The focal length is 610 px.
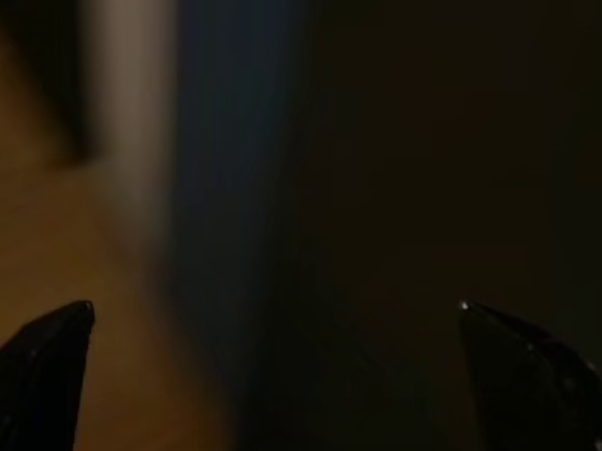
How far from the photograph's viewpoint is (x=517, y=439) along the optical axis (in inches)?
3.43

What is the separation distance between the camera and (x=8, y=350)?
0.08 metres

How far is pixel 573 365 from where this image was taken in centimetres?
9.0

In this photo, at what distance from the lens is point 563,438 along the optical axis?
3.14 inches
